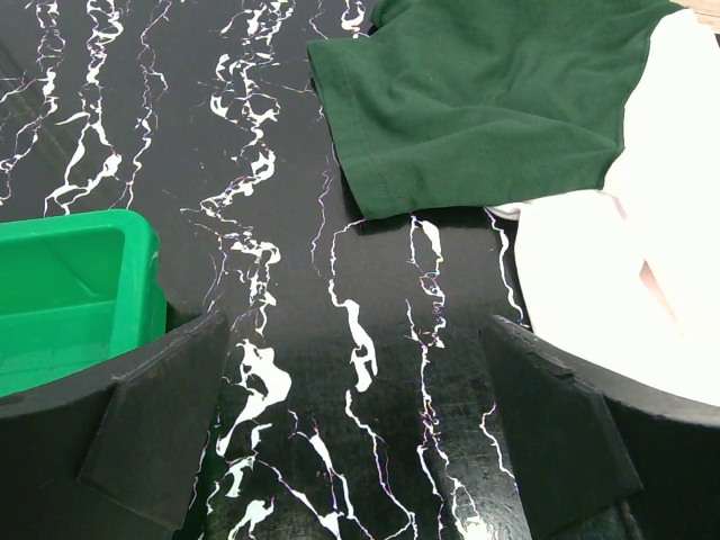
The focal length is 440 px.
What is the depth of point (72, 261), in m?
0.21
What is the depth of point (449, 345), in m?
0.23
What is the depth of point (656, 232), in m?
0.24
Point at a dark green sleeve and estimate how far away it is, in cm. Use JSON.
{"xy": [488, 101], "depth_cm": 31.3}
